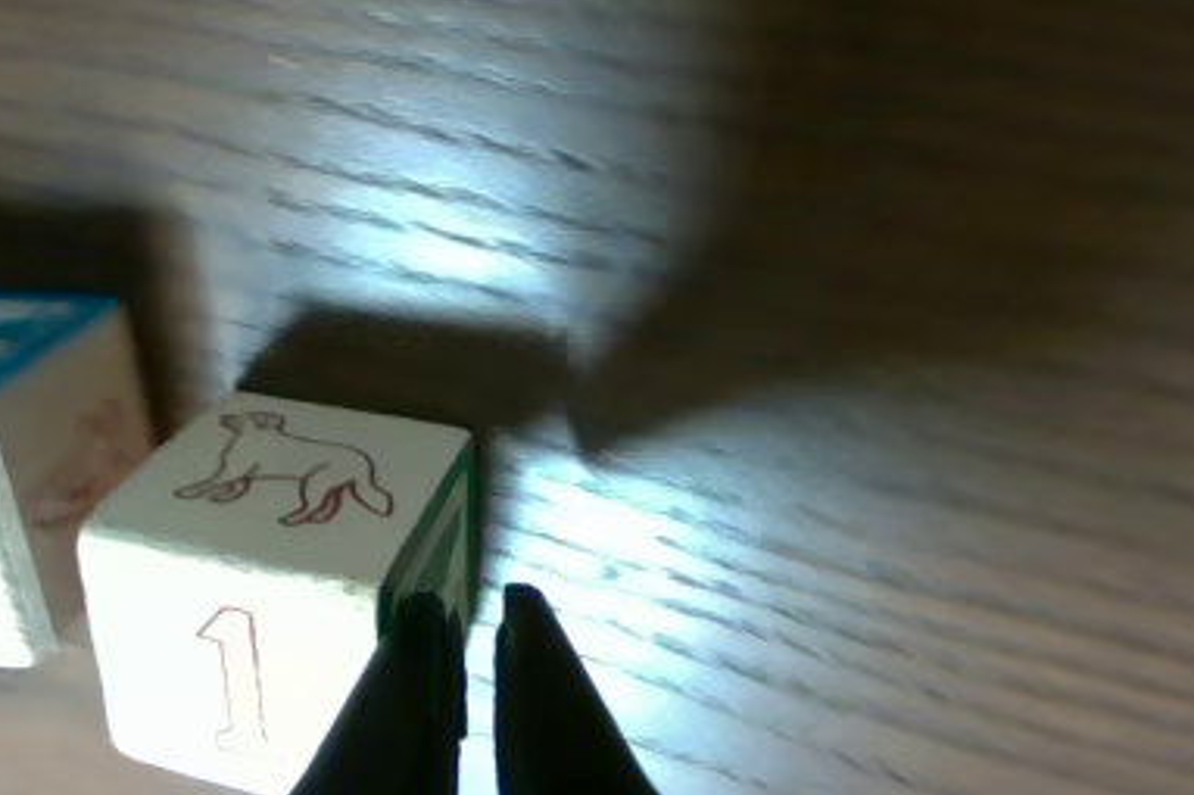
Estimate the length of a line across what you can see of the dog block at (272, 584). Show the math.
Actual span: about 4.0 cm
Opposite edges: (240, 788), (302, 404)
Span in pixels = sqrt((302 - 240)^2 + (788 - 404)^2) = 389 px
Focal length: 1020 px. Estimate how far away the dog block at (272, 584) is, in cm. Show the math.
Depth = focal length * actual span / span in pixels = 1020 * 4.0 / 389 = 10.5 cm
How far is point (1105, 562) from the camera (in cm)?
9.6
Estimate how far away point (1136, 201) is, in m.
0.083
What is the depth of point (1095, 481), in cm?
9.3
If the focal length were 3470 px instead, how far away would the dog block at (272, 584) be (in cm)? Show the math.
Depth = focal length * actual span / span in pixels = 3470 * 4.0 / 389 = 35.7 cm
